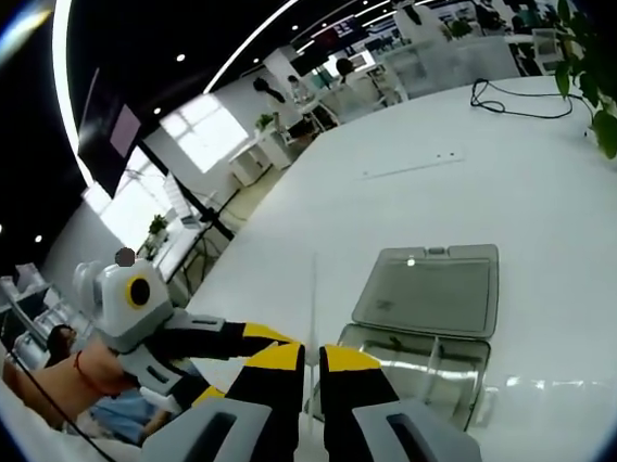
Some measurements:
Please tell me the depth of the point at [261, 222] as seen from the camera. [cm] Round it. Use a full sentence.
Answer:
The point at [261, 222] is at a depth of 75 centimeters.
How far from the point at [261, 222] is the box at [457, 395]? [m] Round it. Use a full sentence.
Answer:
As the crow flies, the box at [457, 395] to the point at [261, 222] is 0.70 meters.
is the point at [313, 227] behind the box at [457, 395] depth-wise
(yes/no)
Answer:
yes
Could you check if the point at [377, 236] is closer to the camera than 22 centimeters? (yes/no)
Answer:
no
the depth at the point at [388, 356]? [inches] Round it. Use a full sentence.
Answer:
In camera coordinates, the point at [388, 356] has a depth of 9 inches.
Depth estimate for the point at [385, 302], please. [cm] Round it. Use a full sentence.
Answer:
In camera coordinates, the point at [385, 302] has a depth of 25 centimeters.
